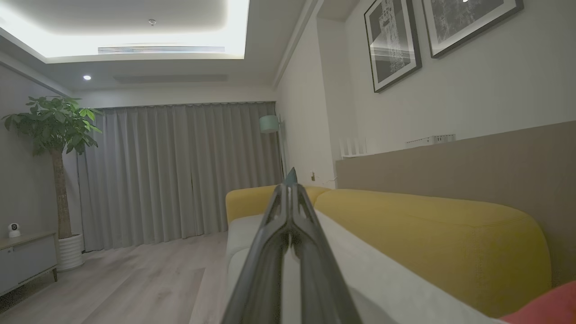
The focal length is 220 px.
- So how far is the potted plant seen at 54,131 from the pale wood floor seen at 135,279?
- ~1.84 m
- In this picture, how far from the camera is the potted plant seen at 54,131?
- ~2.26 m
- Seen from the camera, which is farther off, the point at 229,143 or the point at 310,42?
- The point at 229,143
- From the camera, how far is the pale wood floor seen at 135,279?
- ~1.97 m
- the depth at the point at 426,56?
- ~1.20 m
